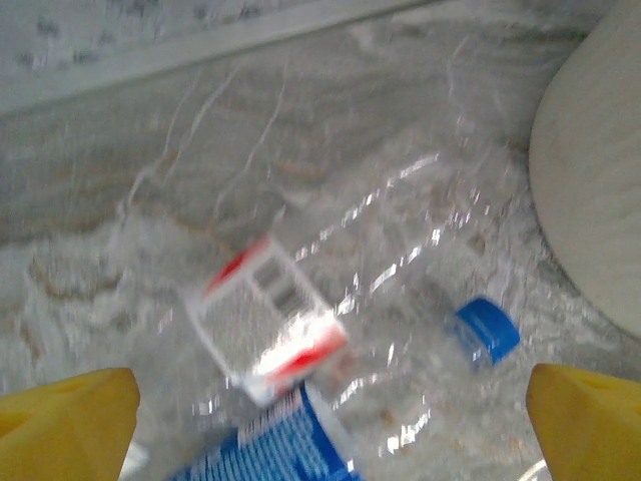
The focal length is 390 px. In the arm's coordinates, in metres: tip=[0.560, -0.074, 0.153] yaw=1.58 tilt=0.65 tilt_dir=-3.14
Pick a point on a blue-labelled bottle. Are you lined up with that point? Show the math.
Blue-labelled bottle: pixel (264, 446)
Spot straight below the gripper: (330, 359)
Gap right in the image ≈ -0.027 m
Gap up in the image ≈ -0.036 m
Image right, in the arm's axes = (cos(yaw), sin(yaw)) = (cos(1.58), sin(1.58)) = (-0.009, 1.000)
Image up, in the arm's axes = (-sin(yaw), cos(yaw)) = (-1.000, -0.009)
Move = gap right × image right + gap up × image up = -0.027 × (-0.009, 1.000) + (-0.036) × (-1.000, -0.009) = (0.036, -0.027) m
Goal = tip + move = (0.560, -0.074) + (0.036, -0.027) = (0.596, -0.101) m
Length of the move = √(0.036² + (-0.027)²) = 0.045 m
Lined up (within 0.02 m)? 0.045 ≥ 0.02, so no
